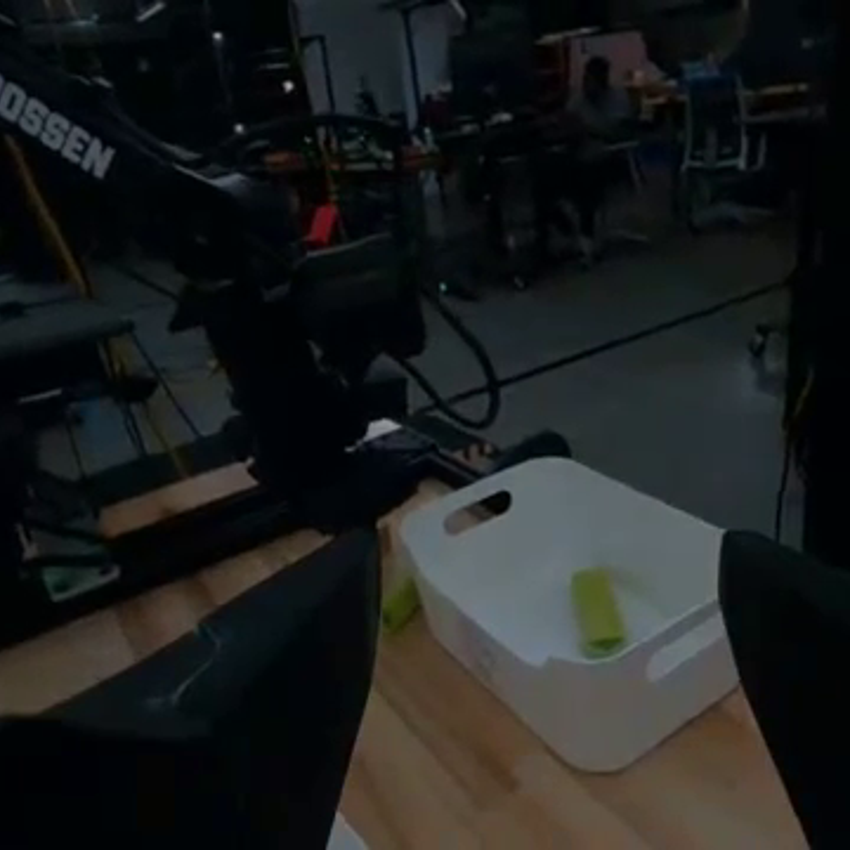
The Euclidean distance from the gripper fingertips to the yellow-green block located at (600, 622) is 38.5 centimetres.
